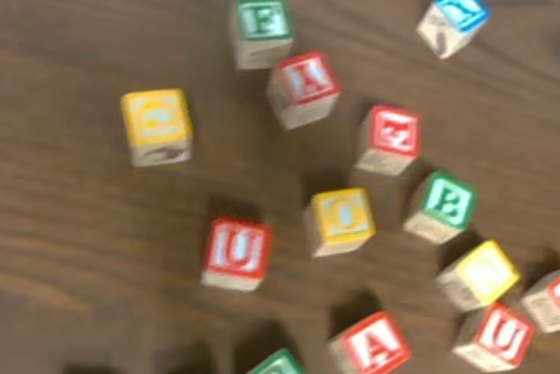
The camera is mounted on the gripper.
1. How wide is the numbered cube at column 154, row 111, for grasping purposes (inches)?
about 1.3 inches
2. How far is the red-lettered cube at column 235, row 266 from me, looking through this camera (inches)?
about 11.5 inches
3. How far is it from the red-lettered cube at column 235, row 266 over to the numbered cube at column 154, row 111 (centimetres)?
about 9.5 centimetres
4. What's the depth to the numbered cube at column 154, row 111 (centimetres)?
about 29.9 centimetres
